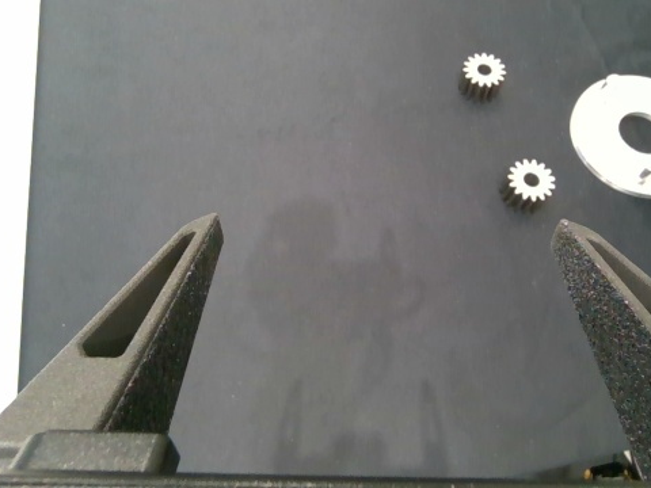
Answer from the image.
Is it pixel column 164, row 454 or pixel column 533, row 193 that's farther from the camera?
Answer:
Pixel column 533, row 193
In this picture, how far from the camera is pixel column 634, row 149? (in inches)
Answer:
16.4 inches
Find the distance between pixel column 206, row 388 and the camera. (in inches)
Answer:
14.2 inches
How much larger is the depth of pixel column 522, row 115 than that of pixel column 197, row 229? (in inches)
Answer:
12.8 inches
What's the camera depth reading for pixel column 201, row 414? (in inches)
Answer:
14.0 inches
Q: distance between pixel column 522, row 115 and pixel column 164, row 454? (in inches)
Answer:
18.3 inches
